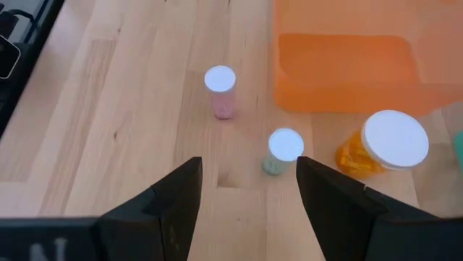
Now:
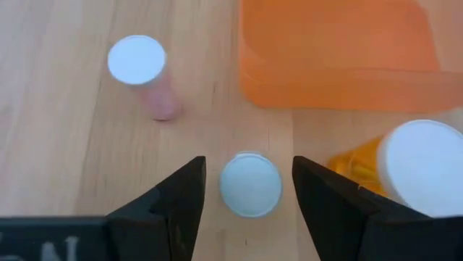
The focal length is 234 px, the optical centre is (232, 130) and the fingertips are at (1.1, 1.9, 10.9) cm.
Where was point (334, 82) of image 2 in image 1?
[338, 92]
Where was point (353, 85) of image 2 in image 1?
[351, 94]
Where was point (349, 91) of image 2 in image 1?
[349, 99]
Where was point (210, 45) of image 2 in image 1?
[254, 71]
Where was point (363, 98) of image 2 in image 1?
[360, 104]
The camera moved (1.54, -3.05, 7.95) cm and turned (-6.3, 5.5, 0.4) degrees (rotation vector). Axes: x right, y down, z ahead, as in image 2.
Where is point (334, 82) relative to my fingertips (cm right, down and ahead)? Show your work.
In image 1: (338, 92)
Lens distortion: small
Without the rotation = (338, 92) rotated by (6.3, -5.5, -0.4) degrees = (314, 66)
Disparity in x = 314 − 334 = -20 px
Pixels from centre = 314 − 232 = 82 px
Depth = (focal length × move right − pixels from centre × move ahead) / disparity = (234 × 1.54 − 82 × 7.95) / (-20) = (360.36 − 651.9) / (-20) = -291.54 / (-20) = 14.6 cm
Right of the camera = (x − centre x) × depth / focal length = (334 − 232) × 14.6 / 234 = 6.4 cm
Down from the camera = (y − centre y) × depth / focal length = (82 − 130) × 14.6 / 234 = -3.0 cm
From the fingertips = (right, down, depth) − fingertips = (6.4, -3.0, 14.6) − (1.1, 1.9, 10.9) = (5.3, -4.9, 3.7) cm
Between the fingers? no
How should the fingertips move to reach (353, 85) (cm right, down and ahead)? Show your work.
In image 1: (351, 94)
Lens distortion: small
Without the rotation = (351, 94) rotated by (6.3, -5.5, -0.4) degrees = (326, 68)
Disparity in x = 326 − 353 = -27 px
Pixels from centre = 326 − 232 = 94 px
Depth = (focal length × move right − pixels from centre × move ahead) / disparity = (234 × 1.54 − 94 × 7.95) / (-27) = (360.36 − 747.3) / (-27) = -386.94 / (-27) = 14.3 cm
Right of the camera = (x − centre x) × depth / focal length = (353 − 232) × 14.3 / 234 = 7.4 cm
Down from the camera = (y − centre y) × depth / focal length = (85 − 130) × 14.3 / 234 = -2.8 cm
From the fingertips = (right, down, depth) − fingertips = (7.4, -2.8, 14.3) − (1.1, 1.9, 10.9) = (6.3, -4.7, 3.4) cm
Between the fingers? no
